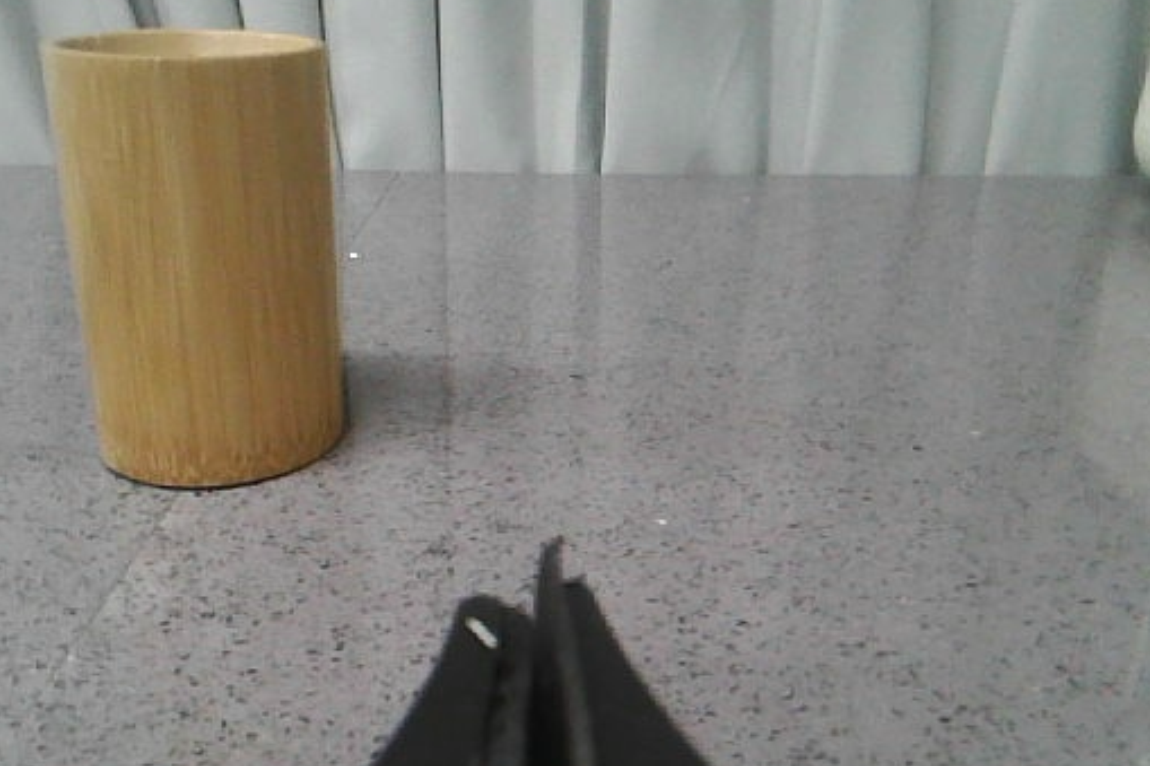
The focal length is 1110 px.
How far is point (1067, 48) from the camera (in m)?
0.708
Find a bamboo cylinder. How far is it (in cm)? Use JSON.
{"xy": [190, 136], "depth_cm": 30.7}
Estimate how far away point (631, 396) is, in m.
0.414
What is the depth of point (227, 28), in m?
0.739
